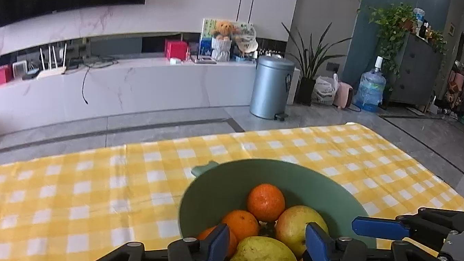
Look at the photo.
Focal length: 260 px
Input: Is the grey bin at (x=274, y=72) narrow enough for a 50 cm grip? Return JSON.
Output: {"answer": true}
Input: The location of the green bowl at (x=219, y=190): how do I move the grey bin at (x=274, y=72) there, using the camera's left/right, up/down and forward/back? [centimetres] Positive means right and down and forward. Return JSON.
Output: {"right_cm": -10.3, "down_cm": 62.9, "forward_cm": -125.3}
